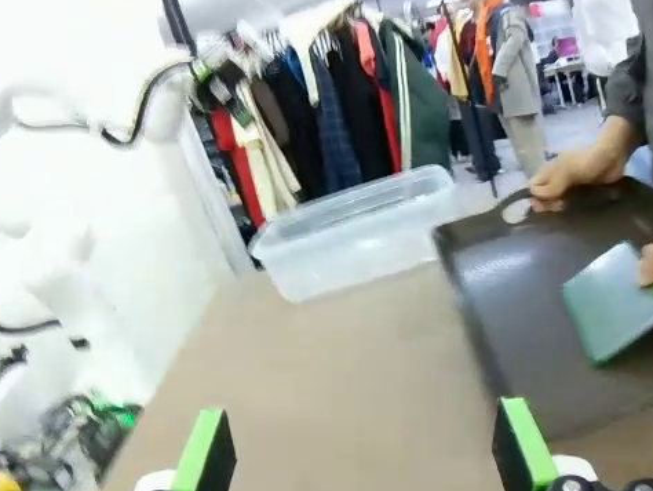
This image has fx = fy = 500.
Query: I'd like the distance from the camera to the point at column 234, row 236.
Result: 238.0 cm
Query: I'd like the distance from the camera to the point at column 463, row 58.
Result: 350.3 cm
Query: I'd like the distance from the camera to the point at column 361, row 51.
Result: 177.4 cm
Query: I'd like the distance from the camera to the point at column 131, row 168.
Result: 190.1 cm
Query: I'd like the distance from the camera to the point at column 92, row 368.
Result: 88.7 cm
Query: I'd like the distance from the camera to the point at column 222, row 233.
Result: 224.8 cm
